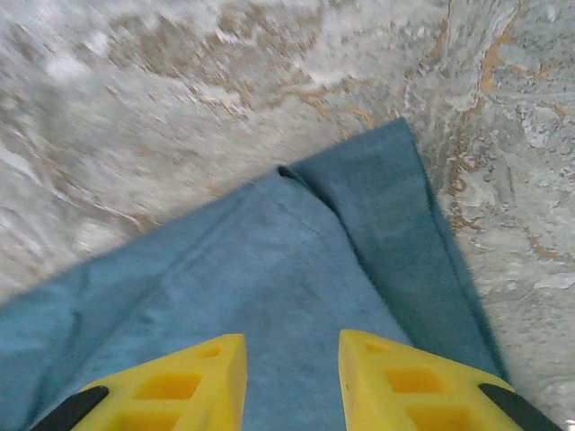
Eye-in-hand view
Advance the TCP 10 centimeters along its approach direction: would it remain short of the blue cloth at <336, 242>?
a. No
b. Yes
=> a.
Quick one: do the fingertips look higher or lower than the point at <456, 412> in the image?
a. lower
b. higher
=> b.
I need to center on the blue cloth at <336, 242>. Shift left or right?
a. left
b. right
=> b.
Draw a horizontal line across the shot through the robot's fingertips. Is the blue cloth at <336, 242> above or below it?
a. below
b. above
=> b.
